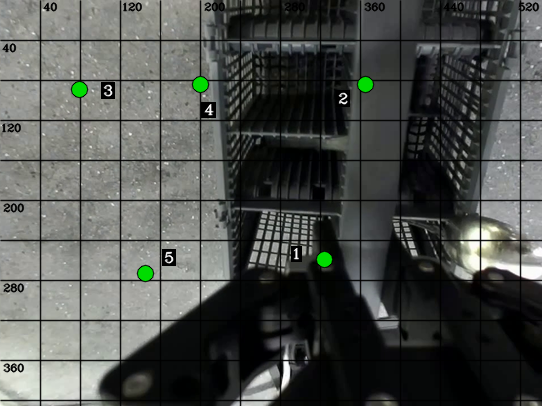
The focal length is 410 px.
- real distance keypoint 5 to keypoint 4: 9.0in.
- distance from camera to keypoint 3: 14.8in.
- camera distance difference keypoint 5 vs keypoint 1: 13.4in.
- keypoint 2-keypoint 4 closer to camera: Keypoint 2.
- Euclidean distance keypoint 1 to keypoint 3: 13.1in.
